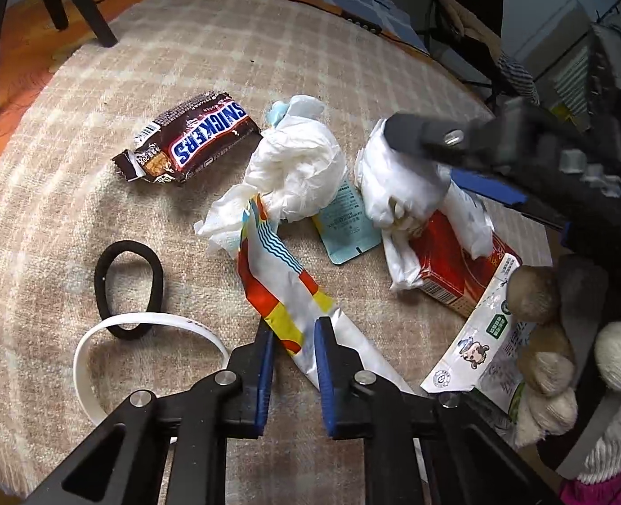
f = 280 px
Measured from the camera, the spot at pixel [186, 408] is 59 millimetres away.
The distance from the spot at pixel [186, 408] to the spot at pixel [228, 252] is 72 millimetres.
The spot at pixel [189, 123] sits 126 millimetres from the camera.
Between the spot at pixel [228, 252] and the spot at pixel [354, 416], the one that lies farther from the camera is the spot at pixel [228, 252].
Judging by eye, the spot at pixel [303, 351] is 119 millimetres from the camera.
As the crow flies, the spot at pixel [303, 351] to the spot at pixel [470, 133] is 109 millimetres.
